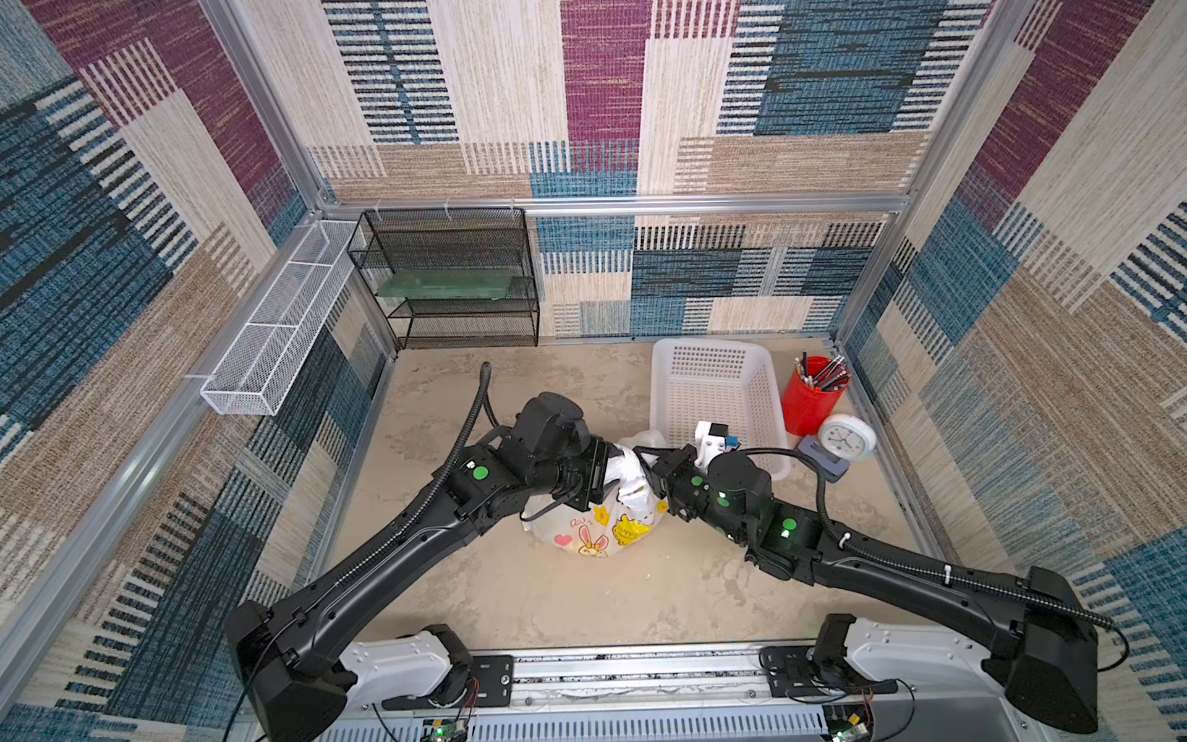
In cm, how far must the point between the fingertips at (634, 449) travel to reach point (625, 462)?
5.5
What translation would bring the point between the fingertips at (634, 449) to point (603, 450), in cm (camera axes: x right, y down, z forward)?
-5.0, -1.4, -10.5
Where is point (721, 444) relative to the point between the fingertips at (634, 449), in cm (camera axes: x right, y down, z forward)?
12.7, -1.3, -3.5
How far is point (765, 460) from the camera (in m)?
0.949
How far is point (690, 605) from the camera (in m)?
0.825
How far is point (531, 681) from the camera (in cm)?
76.3
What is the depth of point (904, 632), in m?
0.588
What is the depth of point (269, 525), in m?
0.808
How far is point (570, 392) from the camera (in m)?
1.168
